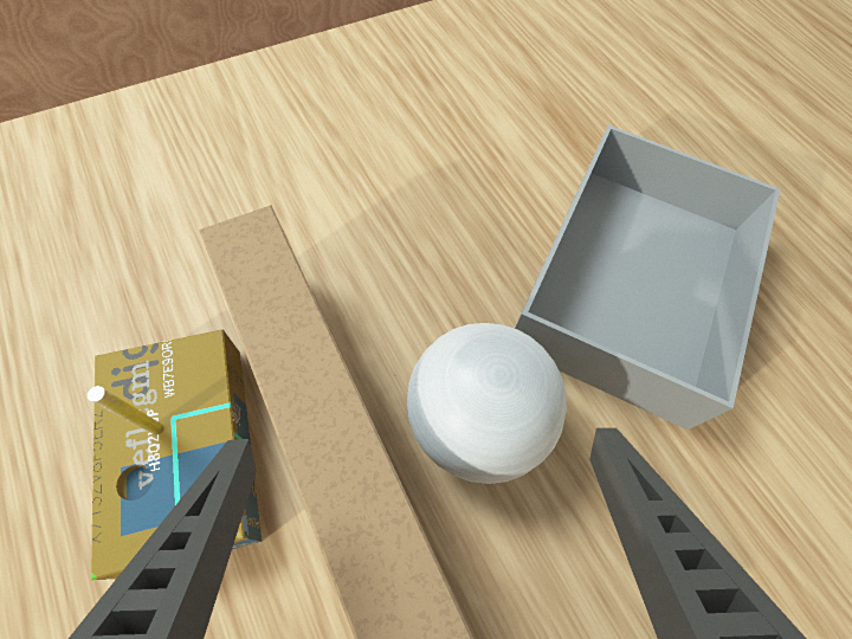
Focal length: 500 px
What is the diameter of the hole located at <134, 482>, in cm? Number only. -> 1
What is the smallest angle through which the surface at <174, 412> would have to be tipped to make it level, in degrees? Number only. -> 0
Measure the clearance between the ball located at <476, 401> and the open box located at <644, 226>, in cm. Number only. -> 1
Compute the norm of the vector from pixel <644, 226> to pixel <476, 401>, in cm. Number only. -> 16
